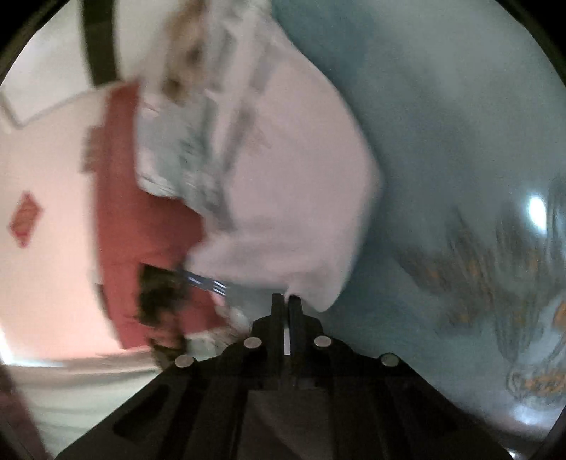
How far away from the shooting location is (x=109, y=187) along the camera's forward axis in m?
0.833

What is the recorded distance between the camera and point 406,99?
8.3cm

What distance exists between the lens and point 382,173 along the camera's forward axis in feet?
0.383

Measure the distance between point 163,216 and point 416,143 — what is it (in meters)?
1.019

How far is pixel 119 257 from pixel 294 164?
3.308 feet

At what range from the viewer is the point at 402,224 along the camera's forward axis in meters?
0.114

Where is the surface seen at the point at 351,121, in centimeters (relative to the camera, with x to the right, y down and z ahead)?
(4.5, -7.8, 12.0)

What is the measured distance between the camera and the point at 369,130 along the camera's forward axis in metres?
0.113

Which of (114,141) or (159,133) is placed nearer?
(159,133)

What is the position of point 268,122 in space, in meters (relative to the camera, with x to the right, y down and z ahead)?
(-0.014, -0.129, 0.210)

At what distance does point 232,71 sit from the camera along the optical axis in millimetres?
262

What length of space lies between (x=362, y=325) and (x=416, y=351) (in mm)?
59

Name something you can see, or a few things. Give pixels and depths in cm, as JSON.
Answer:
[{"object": "red padded panel", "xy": [134, 212], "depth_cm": 85.4}]

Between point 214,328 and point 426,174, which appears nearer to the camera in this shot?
point 426,174

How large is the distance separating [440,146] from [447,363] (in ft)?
0.426

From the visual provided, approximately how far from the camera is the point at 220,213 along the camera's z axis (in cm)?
60.7

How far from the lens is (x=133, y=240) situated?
83.9 centimetres

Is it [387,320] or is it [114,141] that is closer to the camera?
[387,320]
